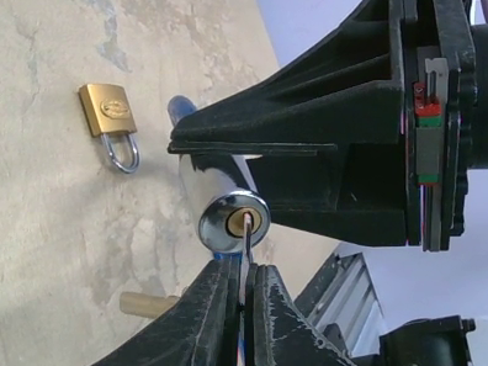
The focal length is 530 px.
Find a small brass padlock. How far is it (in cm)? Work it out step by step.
Position in the image: (105, 105)
Opposite edges: (99, 83), (127, 172)
Span in the image = √((127 − 99)² + (172 − 83)²) = 93 px
Physical span ≈ 5.8 cm
Distance = focal length × physical span ÷ span in the image = 530 × 5.8 ÷ 93 = 33.1 cm
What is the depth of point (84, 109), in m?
0.323
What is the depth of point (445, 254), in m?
0.715
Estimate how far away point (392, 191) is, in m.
0.197
